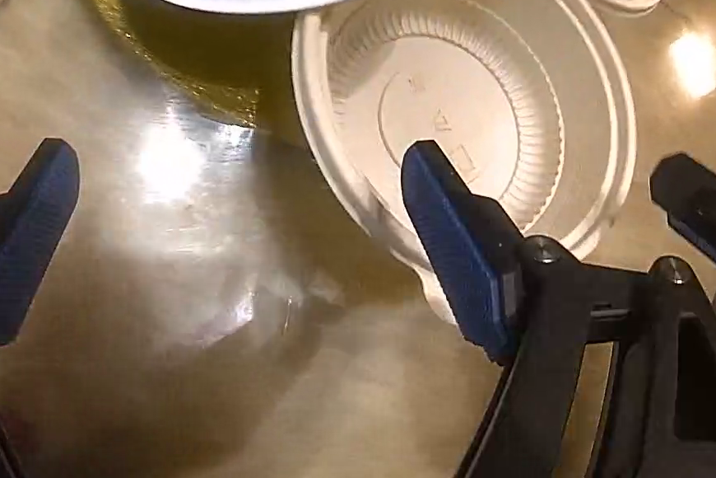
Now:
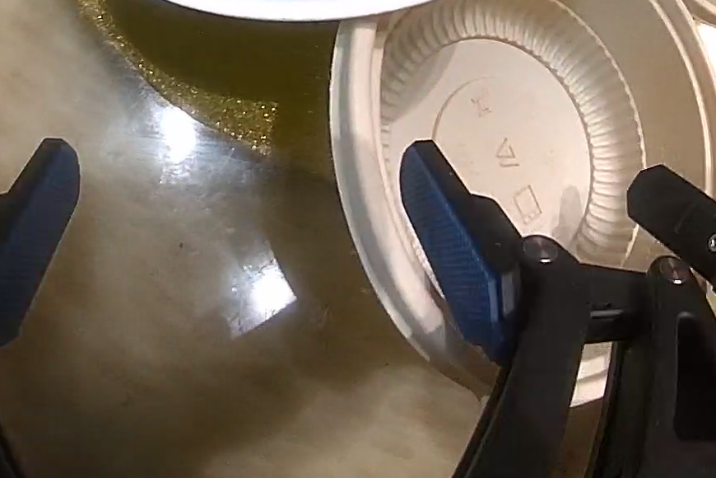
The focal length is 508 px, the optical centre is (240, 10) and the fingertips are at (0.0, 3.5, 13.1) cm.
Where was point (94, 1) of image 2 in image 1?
[117, 18]
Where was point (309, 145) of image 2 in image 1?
[287, 122]
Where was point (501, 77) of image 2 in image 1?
[435, 64]
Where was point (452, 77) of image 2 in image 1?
[393, 64]
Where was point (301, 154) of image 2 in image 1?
[282, 130]
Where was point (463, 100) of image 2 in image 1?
[402, 81]
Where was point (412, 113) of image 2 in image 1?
[362, 91]
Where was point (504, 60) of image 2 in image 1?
[438, 52]
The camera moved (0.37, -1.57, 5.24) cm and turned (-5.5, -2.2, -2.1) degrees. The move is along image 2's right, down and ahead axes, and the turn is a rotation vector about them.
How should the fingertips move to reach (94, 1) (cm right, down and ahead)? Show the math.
Match in image 1: (117, 18)
Lens distortion: small
Corrected for the turn = (117, 18) rotated by (5.5, 2.2, 2.1) degrees = (138, -35)
Shift in x = 138 - 94 = 44 px
Pixels from centre = 138 - 240 = -102 px
Depth = (focal length · move right - pixels from centre · move ahead) / shift = (508 · 0.37 - (-102) · 5.24) / 44 = (187.96 - (-534.48)) / 44 = 722.44 / 44 = 16.4 cm
Right of the camera = (x - centre x) · depth / focal length = (94 - 240) · 16.4 / 508 = -4.7 cm
Down from the camera = (y - centre y) · depth / focal length = (1 - 10) · 16.4 / 508 = -0.3 cm
Offset = (right, down, depth) - fingertips = (-4.7, -0.3, 16.4) - (0.0, 3.5, 13.1) = (-4.7, -3.8, 3.3) cm
If I closed now, would that point be between the fingertips? no
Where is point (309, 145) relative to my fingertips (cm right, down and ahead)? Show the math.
Match in image 1: (287, 122)
Lens distortion: small
Corrected for the turn = (287, 122) rotated by (5.5, 2.2, 2.1) degrees = (303, 74)
Shift in y = 74 - 145 = -71 px
Pixels from centre = 74 - 10 = 64 px
Depth = (focal length · move down - pixels from centre · move ahead) / shift = (508 · (-1.57) - 64 · 5.24) / (-71) = (-797.56 - 335.36) / (-71) = -1132.92 / (-71) = 16.0 cm
Right of the camera ≈ 2.3 cm
Down from the camera ≈ 4.4 cm
Offset = (right, down, depth) - fingertips = (2.3, 4.4, 16.0) - (0.0, 3.5, 13.1) = (2.3, 0.9, 2.9) cm
If I closed now, would that point be between the fingertips? no
